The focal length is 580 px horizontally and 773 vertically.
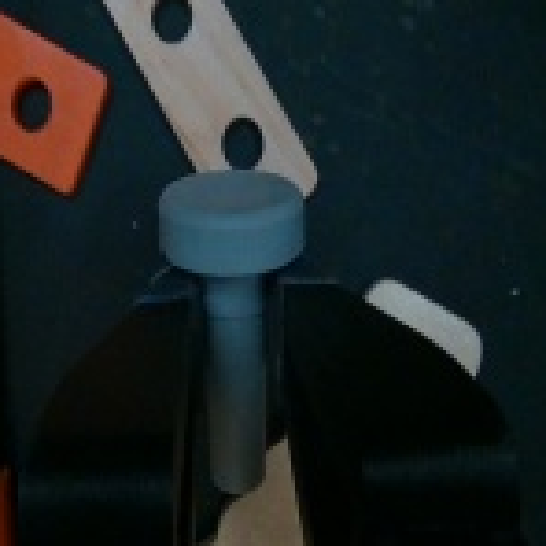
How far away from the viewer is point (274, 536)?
0.18 meters

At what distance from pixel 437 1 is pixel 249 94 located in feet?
0.20

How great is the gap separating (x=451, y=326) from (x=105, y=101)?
0.382 feet

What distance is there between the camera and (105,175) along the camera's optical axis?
0.17 m

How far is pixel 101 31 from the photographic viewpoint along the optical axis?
0.17 meters

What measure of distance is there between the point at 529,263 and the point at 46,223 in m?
0.15

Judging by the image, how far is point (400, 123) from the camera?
180mm

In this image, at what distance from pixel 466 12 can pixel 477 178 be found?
1.50 inches

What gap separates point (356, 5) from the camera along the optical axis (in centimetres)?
17.6

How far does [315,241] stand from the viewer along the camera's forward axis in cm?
18.1

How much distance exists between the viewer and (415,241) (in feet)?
0.60

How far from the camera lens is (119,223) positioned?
175mm

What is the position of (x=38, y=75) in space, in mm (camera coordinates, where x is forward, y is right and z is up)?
(165, -71, 44)

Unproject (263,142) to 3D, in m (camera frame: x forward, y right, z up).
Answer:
(0.175, -0.003, 0.030)

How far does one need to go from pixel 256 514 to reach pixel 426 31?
12.2cm

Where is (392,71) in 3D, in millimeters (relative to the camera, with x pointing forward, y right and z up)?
(178, 36, 46)

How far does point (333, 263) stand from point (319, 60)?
0.154ft

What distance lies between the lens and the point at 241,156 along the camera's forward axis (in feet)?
0.58
